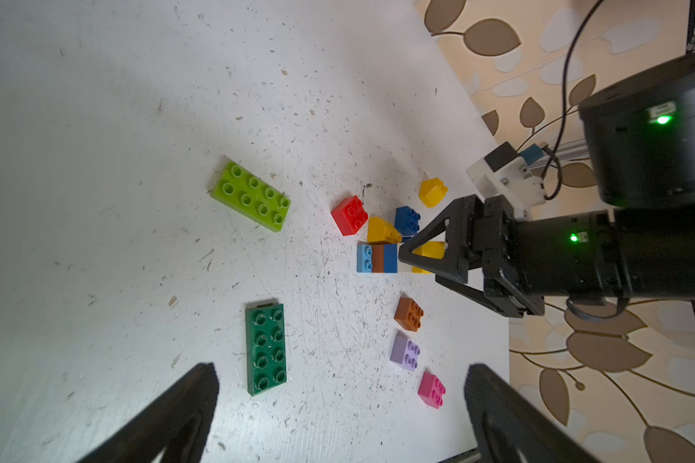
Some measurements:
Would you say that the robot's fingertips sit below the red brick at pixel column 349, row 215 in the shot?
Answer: Yes.
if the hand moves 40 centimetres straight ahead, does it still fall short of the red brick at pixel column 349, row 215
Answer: No.
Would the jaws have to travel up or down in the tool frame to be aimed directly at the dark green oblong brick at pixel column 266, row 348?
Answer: Move the gripper down.
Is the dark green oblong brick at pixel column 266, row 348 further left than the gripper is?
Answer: Yes.
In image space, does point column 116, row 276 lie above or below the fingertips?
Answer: Point column 116, row 276 appears above the fingertips in the 2D image.
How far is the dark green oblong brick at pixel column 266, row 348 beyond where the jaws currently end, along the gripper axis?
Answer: Close to 9.0 centimetres.
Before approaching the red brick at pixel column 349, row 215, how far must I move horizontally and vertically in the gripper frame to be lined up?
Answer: Go 0.9 centimetres right and 2.5 centimetres down.
